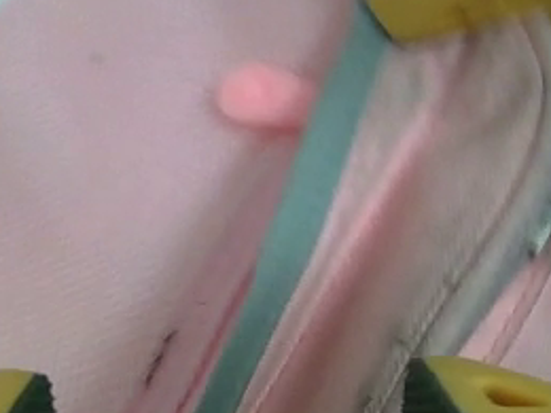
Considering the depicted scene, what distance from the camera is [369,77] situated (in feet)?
0.557

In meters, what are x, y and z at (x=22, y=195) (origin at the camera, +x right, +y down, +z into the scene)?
(-0.066, -0.003, 0.213)

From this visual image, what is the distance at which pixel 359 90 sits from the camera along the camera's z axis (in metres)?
0.170

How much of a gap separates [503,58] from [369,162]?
0.106ft

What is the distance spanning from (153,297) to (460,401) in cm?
12.6

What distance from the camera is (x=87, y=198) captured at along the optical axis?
212 millimetres

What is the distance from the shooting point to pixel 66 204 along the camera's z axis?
0.694 ft

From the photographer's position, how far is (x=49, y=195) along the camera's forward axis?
213 mm

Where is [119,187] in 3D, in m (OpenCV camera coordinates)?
(-0.040, -0.005, 0.212)

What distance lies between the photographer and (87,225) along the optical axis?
0.208 m

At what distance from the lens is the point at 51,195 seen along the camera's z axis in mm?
213

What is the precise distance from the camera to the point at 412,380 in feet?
0.310

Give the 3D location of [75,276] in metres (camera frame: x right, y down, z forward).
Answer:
(-0.049, 0.017, 0.203)

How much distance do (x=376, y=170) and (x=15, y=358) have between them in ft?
0.312

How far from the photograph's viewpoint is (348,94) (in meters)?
0.170
